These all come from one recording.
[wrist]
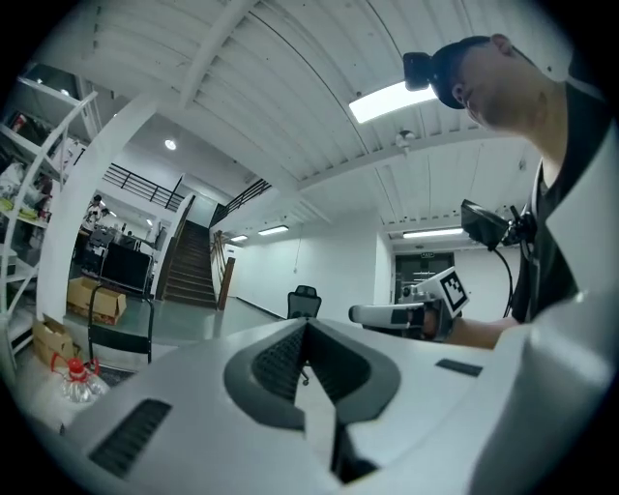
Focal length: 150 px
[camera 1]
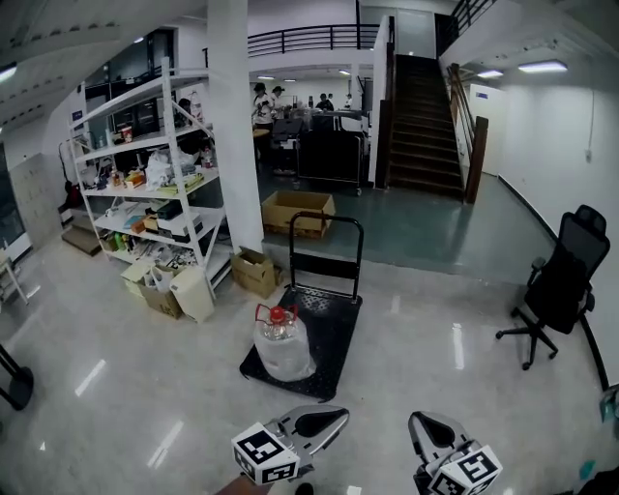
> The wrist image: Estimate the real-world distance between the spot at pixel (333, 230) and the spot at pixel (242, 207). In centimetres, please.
266 centimeters
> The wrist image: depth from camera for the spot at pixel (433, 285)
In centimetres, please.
18 centimeters
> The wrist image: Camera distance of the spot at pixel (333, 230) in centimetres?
324 centimeters
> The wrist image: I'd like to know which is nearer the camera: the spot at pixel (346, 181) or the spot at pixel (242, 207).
the spot at pixel (346, 181)
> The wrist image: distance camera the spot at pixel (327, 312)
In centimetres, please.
266 centimeters
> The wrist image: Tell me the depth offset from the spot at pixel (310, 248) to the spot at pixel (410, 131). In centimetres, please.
-261 centimeters
